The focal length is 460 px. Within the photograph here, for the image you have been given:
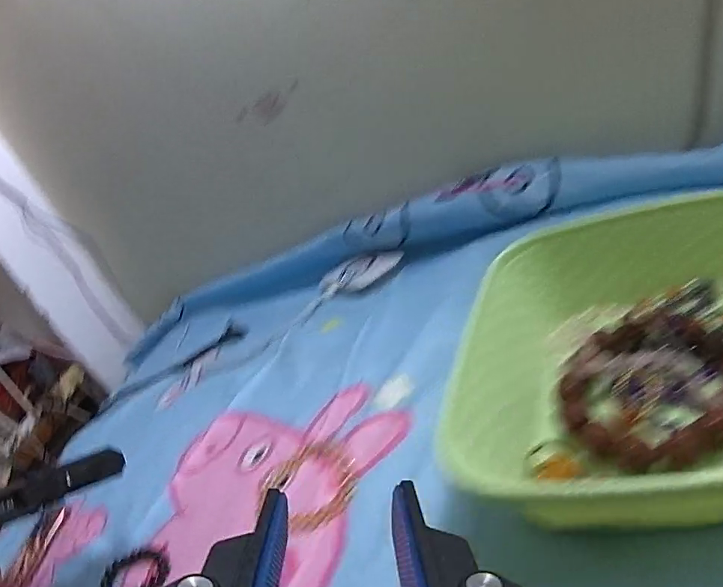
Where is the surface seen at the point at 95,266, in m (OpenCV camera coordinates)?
(-0.516, -0.074, 0.797)

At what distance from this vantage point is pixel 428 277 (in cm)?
39.4

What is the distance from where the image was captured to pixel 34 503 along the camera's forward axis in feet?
0.563

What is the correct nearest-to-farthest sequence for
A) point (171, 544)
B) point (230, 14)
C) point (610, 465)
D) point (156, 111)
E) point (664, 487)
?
point (664, 487) → point (610, 465) → point (171, 544) → point (230, 14) → point (156, 111)

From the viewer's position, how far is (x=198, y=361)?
540 millimetres

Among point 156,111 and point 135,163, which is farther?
point 135,163

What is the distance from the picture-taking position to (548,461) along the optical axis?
0.163m

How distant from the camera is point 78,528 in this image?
341 millimetres

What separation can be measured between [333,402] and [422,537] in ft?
0.721

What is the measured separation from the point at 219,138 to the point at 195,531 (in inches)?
16.80

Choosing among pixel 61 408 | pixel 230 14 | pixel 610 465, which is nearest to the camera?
pixel 610 465

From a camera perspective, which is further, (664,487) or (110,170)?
(110,170)

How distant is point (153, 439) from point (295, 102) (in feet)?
1.220

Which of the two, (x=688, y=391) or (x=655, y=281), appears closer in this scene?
(x=688, y=391)

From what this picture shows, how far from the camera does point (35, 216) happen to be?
71.7 cm

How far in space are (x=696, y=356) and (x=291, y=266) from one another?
0.454 m

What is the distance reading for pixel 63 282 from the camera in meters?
0.744

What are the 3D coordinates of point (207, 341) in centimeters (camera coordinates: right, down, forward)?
(-19.9, 5.8, 57.0)

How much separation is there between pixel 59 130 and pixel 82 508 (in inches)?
23.08

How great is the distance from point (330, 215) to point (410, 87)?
0.582 feet

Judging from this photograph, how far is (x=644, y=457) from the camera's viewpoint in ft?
0.439

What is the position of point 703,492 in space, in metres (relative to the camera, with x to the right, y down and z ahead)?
(0.086, 0.043, 0.083)

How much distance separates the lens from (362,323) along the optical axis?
0.386m
